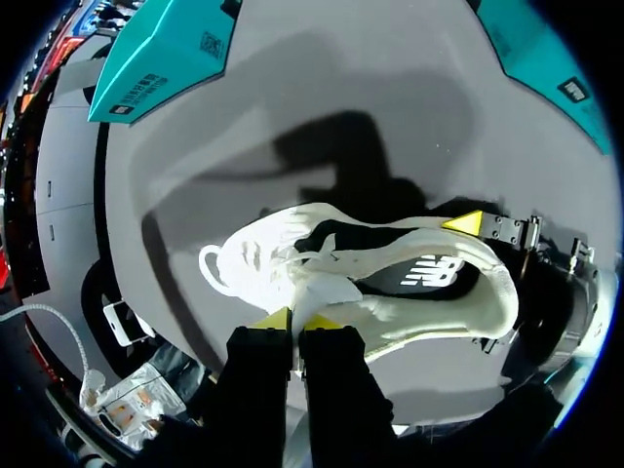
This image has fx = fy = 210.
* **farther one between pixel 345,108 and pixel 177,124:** Pixel 177,124
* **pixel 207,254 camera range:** 29.4 centimetres
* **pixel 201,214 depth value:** 28.7 centimetres
